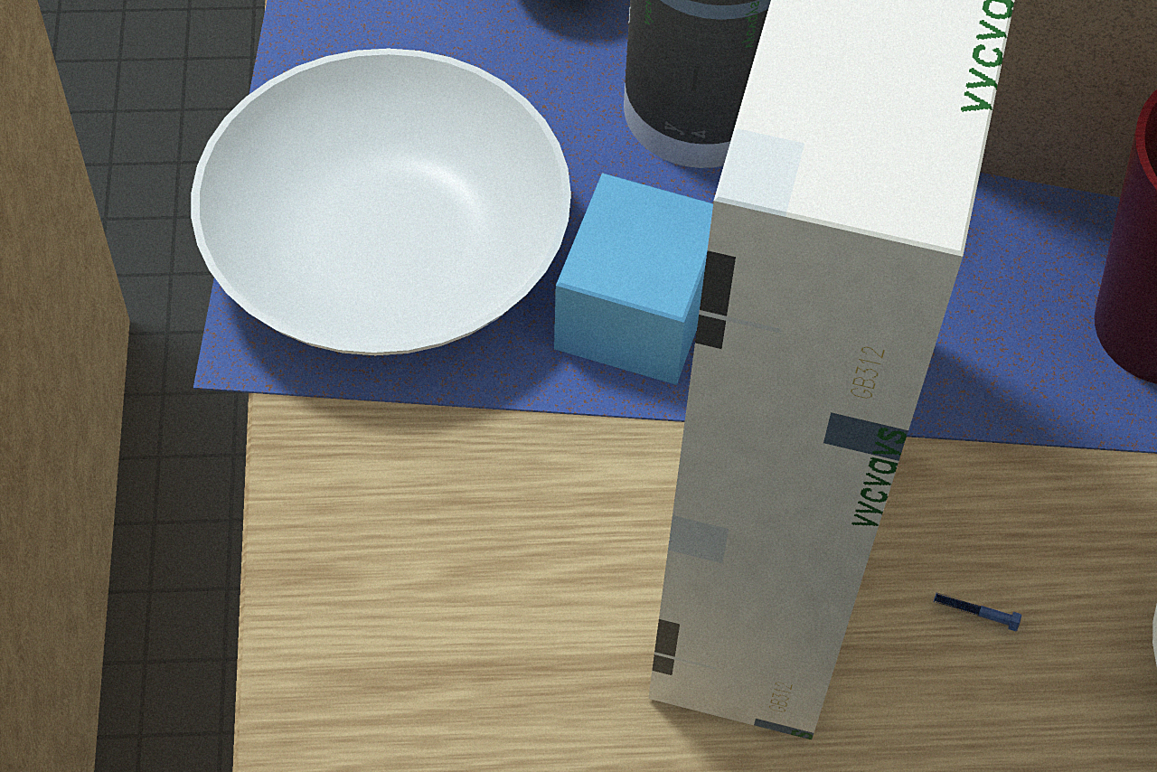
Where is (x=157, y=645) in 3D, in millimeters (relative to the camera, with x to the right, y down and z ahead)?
(-287, 177, 1415)

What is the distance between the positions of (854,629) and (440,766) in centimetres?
15.0

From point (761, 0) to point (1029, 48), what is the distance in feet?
0.332

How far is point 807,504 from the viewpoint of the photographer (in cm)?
56.3

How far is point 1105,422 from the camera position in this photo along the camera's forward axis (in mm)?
760

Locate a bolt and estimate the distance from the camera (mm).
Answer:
[981,611], 714 mm

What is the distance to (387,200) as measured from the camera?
80.1cm

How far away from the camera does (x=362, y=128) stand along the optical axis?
0.810 m

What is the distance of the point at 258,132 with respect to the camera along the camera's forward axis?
79.3 centimetres

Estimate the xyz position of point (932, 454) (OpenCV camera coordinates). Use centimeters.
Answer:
(12.8, 2.5, 75.3)

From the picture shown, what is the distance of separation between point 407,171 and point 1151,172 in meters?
0.284

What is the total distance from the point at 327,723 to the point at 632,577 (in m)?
0.117

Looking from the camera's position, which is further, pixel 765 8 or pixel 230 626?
pixel 230 626

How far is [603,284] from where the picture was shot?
73.4 centimetres

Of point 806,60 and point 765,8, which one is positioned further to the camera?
point 765,8

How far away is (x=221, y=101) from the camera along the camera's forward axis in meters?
1.666

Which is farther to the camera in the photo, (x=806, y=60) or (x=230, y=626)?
(x=230, y=626)

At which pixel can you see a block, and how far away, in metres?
(634, 279), 0.735 metres

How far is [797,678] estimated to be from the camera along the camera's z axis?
65.5 centimetres
